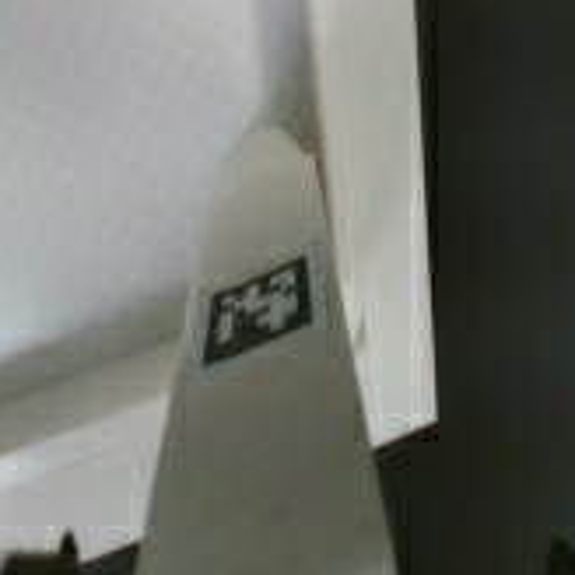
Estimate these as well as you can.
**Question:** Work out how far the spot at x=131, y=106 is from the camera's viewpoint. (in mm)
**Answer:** Looks like 177 millimeters.

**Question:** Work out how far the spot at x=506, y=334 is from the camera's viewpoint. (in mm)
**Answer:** Looks like 209 millimeters.

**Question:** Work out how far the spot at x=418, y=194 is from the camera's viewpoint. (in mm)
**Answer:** Looks like 164 millimeters.

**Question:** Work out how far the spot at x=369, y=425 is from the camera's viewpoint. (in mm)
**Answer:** Looks like 179 millimeters.

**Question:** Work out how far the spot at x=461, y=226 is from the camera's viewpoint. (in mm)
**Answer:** Looks like 198 millimeters.

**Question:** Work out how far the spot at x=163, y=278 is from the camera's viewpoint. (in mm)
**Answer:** Looks like 189 millimeters.

